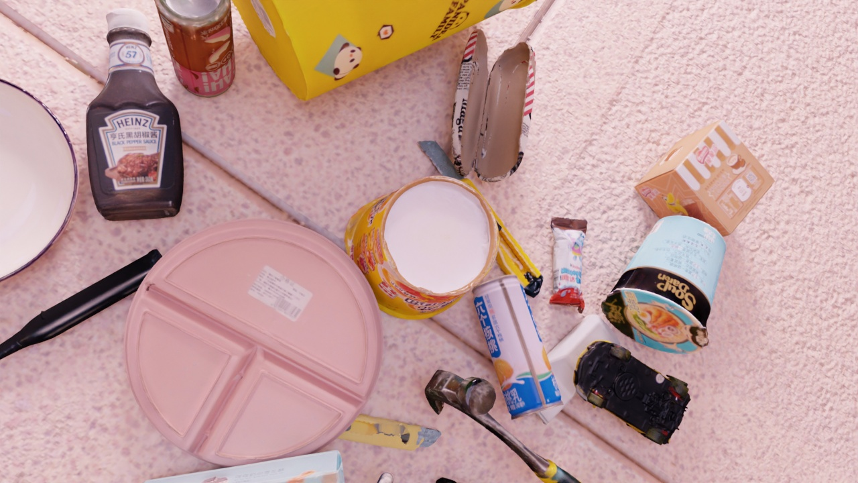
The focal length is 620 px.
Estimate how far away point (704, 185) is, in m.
0.661
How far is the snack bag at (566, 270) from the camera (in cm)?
66.8
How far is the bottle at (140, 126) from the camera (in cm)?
57.1
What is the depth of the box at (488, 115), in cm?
64.7
